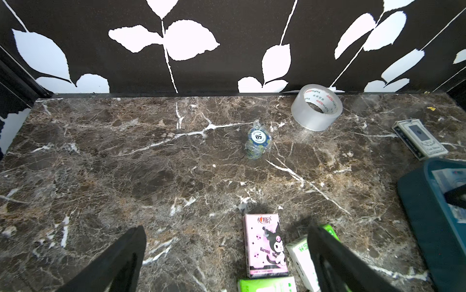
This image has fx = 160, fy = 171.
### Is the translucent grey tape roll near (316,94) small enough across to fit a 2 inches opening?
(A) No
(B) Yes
(A)

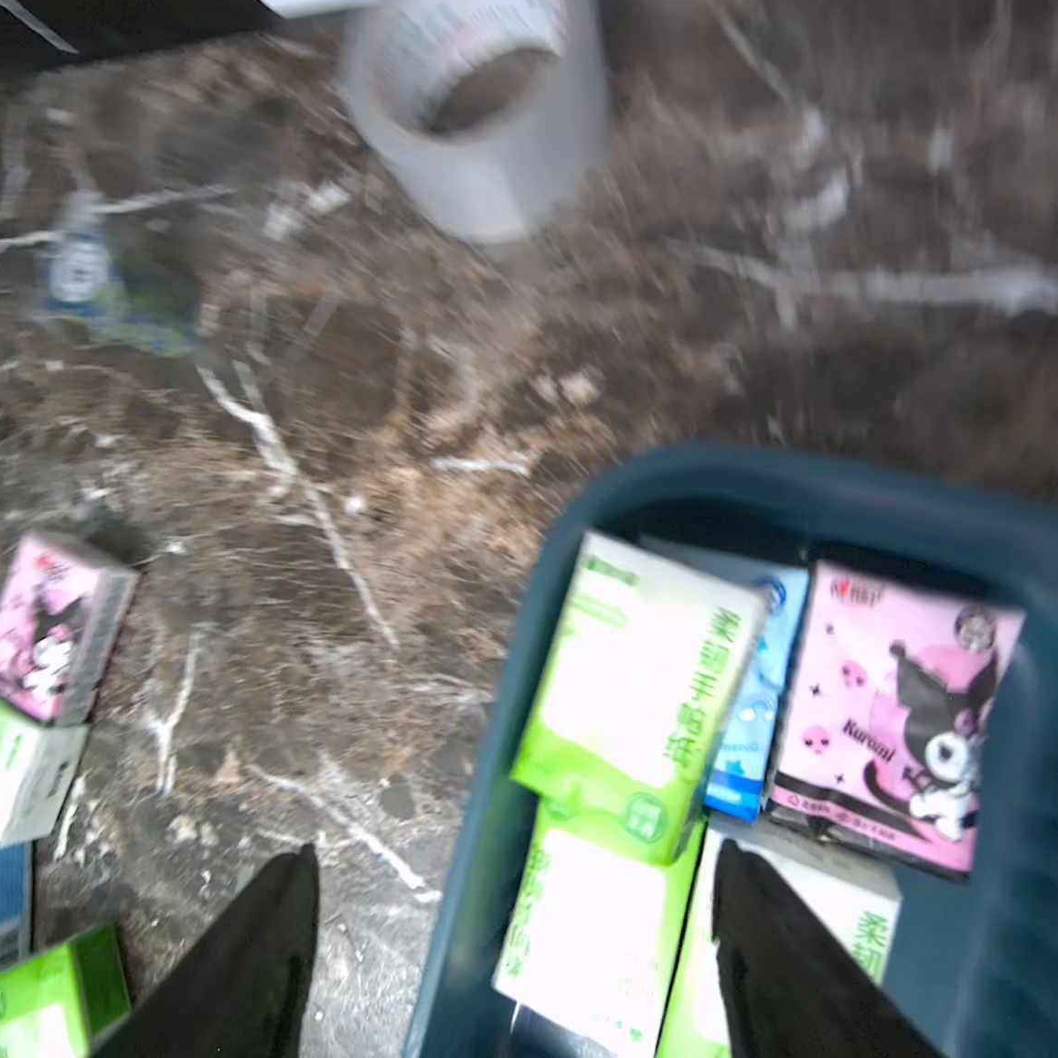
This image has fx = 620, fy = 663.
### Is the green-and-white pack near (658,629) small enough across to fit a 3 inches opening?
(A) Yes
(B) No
(A)

